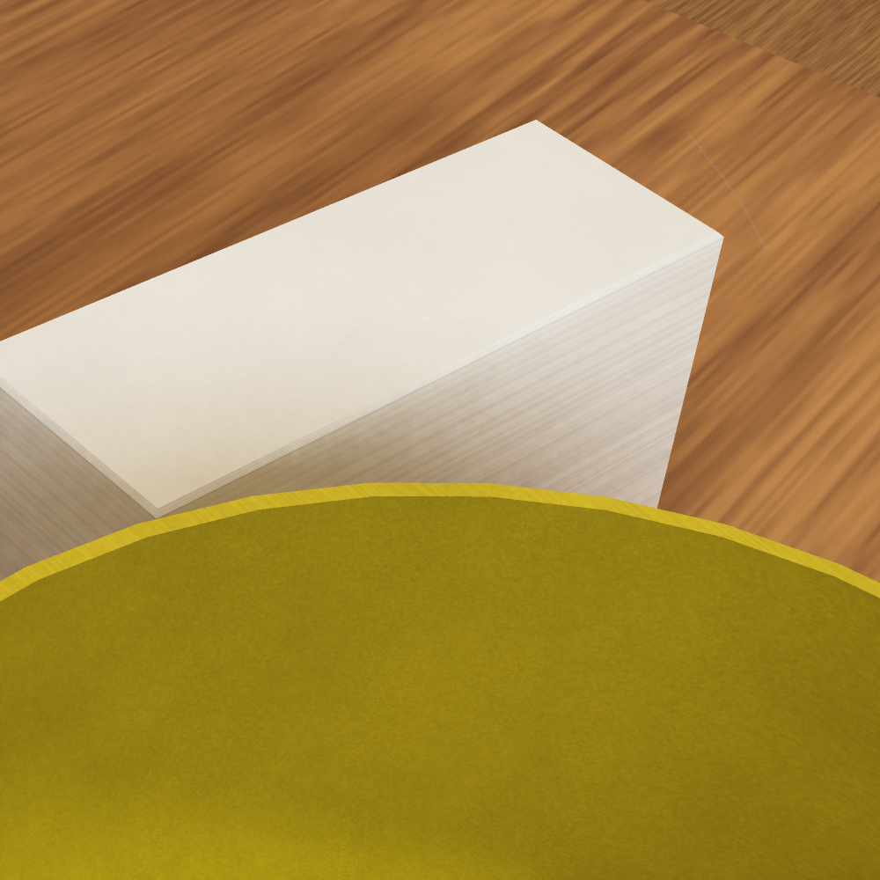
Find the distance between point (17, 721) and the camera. About 31.1 centimeters.
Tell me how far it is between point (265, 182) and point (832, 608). I get 30.4 centimeters.
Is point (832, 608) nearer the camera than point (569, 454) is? Yes.
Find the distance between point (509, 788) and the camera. Roughly 36.0 centimeters from the viewpoint.
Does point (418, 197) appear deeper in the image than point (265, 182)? No.
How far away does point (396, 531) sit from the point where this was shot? Approximately 32.6 centimeters.
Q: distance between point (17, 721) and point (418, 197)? Somewhere around 17.4 centimeters.
